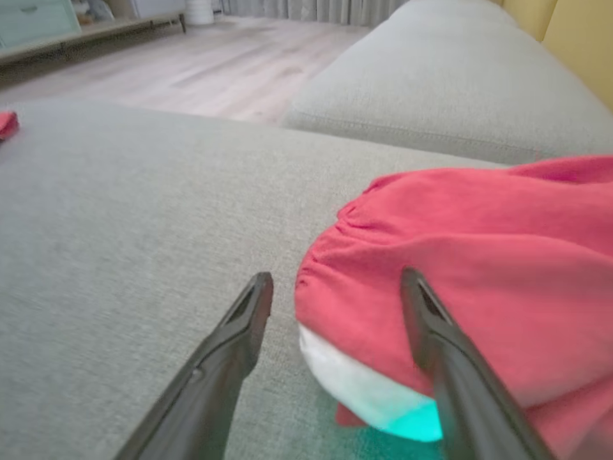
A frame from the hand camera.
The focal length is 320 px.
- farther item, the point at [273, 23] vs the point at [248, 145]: the point at [273, 23]
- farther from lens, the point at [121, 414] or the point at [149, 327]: the point at [149, 327]
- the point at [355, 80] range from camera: 0.531 m
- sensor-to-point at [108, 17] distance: 2.230 m
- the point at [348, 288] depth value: 0.106 m
